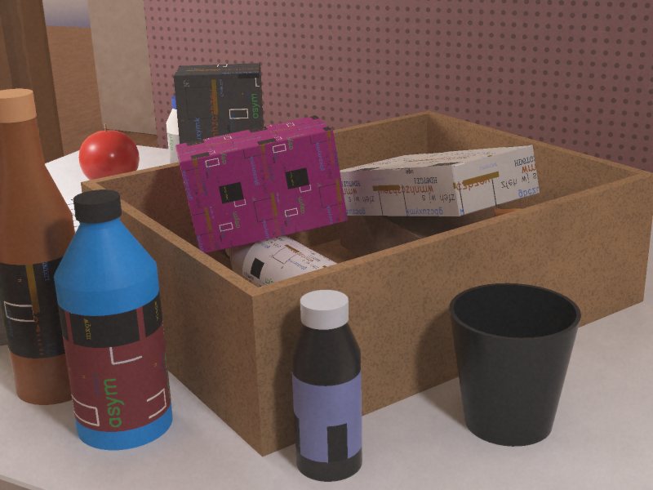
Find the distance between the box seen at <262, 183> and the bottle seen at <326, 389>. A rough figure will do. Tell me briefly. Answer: I'd say 9 inches.
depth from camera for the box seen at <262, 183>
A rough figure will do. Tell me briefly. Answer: I'd estimate 30 inches.
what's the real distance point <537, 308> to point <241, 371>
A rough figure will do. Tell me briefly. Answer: ~8 inches
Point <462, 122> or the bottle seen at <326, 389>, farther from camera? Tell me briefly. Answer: Point <462, 122> is the more distant one.
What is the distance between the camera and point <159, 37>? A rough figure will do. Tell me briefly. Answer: Maybe 58 inches.
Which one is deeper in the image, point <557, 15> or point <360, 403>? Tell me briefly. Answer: Farther: point <557, 15>
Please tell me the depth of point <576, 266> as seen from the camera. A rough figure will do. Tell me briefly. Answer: Roughly 30 inches from the viewpoint.
